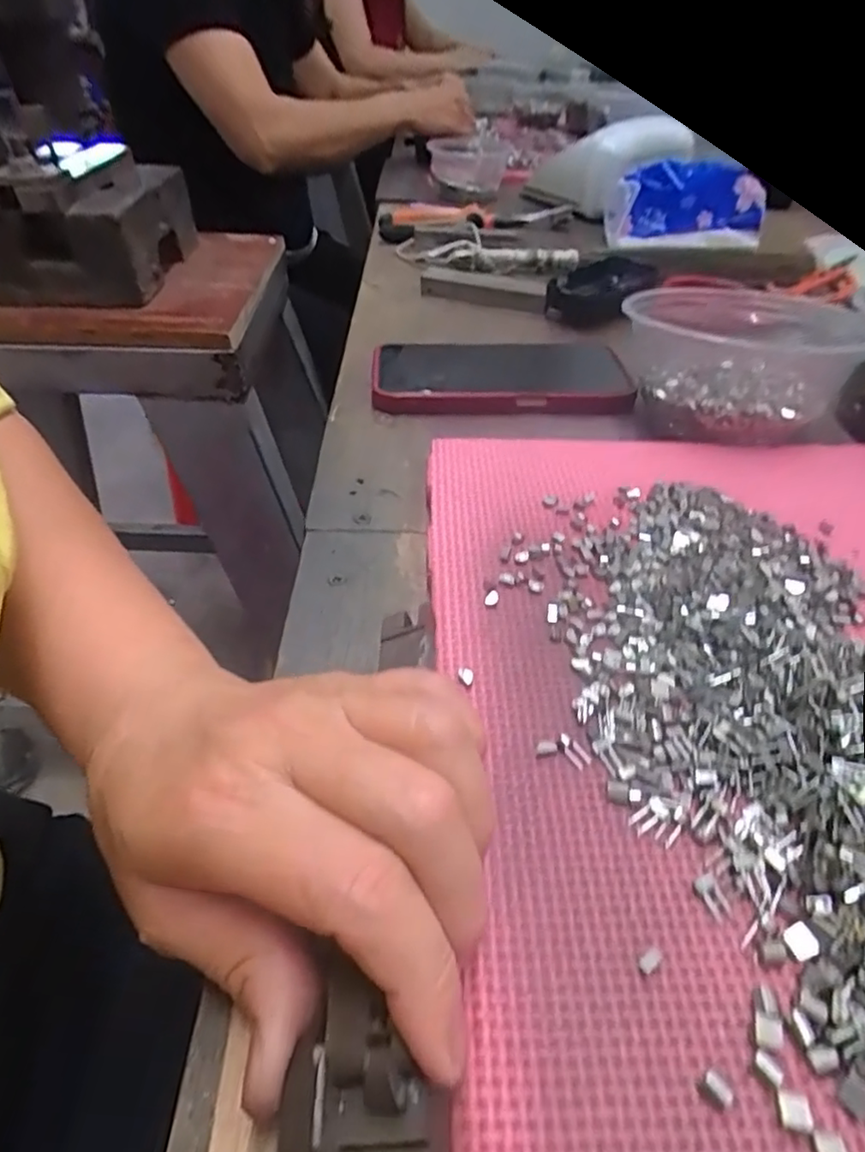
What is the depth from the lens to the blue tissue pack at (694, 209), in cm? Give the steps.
Edges: (605, 208), (766, 207)
Physical size across the line of sight ≈ 16.6 cm
Apparent size = √((766 - 605)² + (208 - 207)²) = 161 px
Focal length ≈ 620 px
Depth = focal length · physical size / apparent size = 620 · 16.6 / 161 = 63.9 cm
